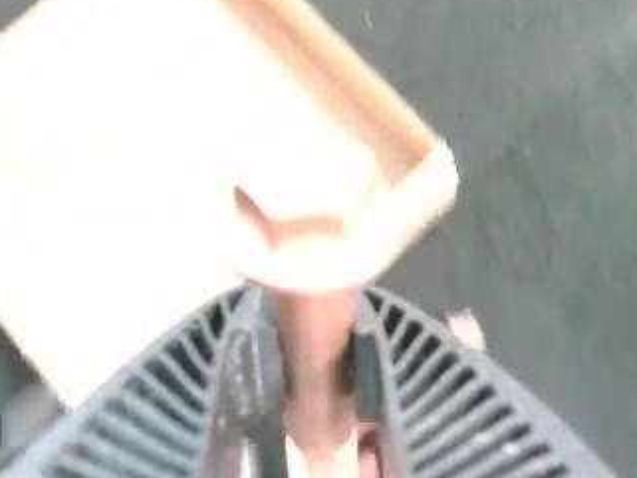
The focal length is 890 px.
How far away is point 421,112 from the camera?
1.245 feet

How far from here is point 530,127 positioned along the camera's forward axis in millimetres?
368

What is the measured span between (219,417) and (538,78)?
0.302m

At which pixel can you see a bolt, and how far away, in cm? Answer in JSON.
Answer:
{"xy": [292, 237], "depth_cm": 10.7}

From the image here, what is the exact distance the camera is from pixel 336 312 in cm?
11.7

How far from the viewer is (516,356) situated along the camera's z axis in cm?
34.1

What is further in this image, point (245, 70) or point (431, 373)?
point (245, 70)

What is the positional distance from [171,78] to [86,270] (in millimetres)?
94

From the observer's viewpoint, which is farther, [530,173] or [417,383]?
[530,173]

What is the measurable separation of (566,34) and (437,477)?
12.72 inches

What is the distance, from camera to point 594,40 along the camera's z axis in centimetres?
37.6

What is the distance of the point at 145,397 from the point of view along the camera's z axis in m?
0.108

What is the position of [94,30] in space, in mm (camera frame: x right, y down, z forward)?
(-103, -97, 423)

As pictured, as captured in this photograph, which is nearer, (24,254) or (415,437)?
(415,437)

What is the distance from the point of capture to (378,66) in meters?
0.391

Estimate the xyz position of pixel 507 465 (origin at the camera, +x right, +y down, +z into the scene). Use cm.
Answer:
(1.9, 2.3, 9.1)

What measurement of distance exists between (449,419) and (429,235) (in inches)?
10.41

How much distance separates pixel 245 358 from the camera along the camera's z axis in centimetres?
11.8
